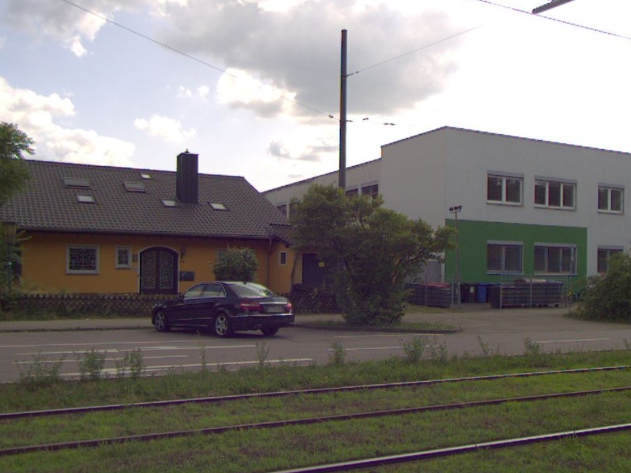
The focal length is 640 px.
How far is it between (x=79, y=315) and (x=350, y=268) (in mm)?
8973

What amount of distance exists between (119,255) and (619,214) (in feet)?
102

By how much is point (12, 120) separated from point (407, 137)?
2140 cm

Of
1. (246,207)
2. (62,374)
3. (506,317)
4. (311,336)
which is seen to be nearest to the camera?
(62,374)

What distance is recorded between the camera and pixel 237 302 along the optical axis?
1617 centimetres

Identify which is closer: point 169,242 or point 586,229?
point 169,242

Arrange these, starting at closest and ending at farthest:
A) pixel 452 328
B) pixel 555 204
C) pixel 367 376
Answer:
1. pixel 367 376
2. pixel 452 328
3. pixel 555 204

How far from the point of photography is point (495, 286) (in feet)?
102

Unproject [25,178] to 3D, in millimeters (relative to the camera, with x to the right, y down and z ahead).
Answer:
(-14623, -2809, 32373)

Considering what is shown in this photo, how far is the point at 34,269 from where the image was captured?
28.3m

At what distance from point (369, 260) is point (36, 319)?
10649 mm

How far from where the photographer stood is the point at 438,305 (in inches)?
1160

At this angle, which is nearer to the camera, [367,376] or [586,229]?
[367,376]

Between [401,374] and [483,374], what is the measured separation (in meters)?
1.24

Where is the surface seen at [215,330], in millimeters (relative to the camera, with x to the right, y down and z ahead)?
(-2618, 2377, 16658)

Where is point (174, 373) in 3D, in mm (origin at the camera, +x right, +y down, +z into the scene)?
(-1932, 1799, 8669)

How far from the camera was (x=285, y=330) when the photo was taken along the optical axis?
17.3 m

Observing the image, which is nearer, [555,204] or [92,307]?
[92,307]

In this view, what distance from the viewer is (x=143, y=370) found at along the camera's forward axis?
880cm

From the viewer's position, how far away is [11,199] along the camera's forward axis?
2940 cm

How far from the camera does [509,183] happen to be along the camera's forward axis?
39.4m

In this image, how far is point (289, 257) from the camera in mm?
31145

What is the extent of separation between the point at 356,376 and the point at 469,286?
27.0m
